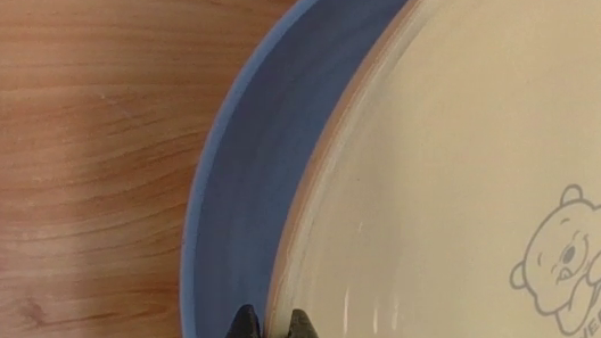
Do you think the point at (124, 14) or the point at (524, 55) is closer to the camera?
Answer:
The point at (524, 55) is in front.
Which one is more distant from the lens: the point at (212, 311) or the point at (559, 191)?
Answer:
It's the point at (212, 311).
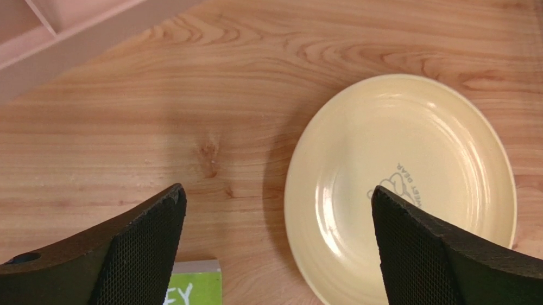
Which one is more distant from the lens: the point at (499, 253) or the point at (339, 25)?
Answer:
It's the point at (339, 25).
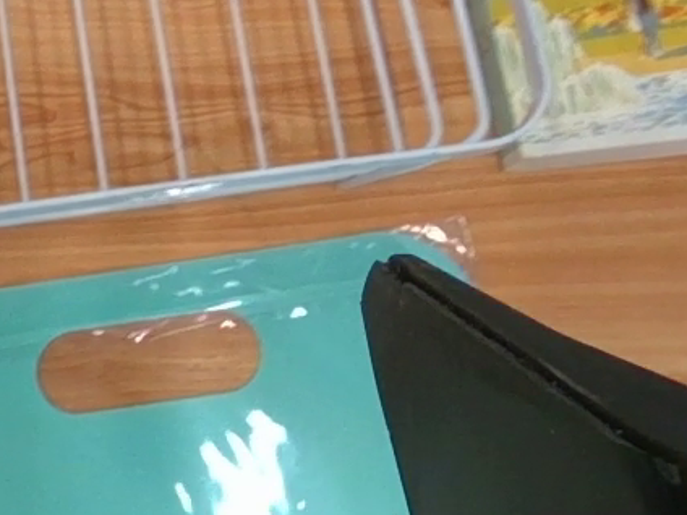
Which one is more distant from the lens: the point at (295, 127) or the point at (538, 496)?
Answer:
It's the point at (295, 127).
